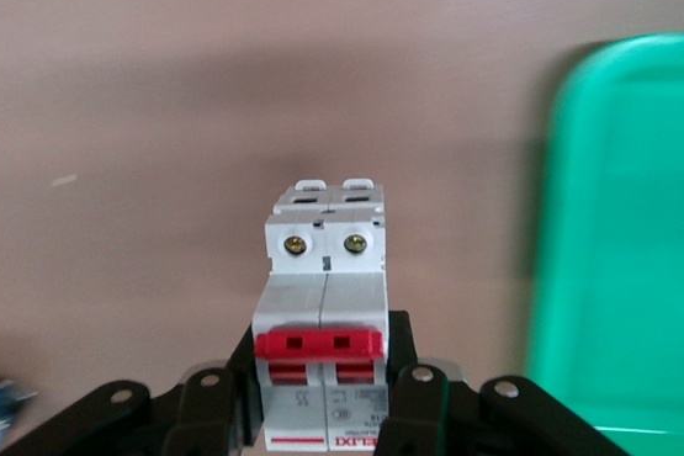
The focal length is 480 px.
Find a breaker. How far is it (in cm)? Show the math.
Position in the image: (323, 332)
Opposite edges: (253, 316), (387, 314)
Apparent size = sqrt((387 - 253)**2 + (316 - 314)**2) = 134 px
Actual size ~ 3.6 cm
Depth = focal length * actual size / apparent size = 480 * 3.6 / 134 = 12.9 cm
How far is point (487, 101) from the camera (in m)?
0.25
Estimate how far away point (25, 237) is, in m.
0.29
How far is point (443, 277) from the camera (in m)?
0.28
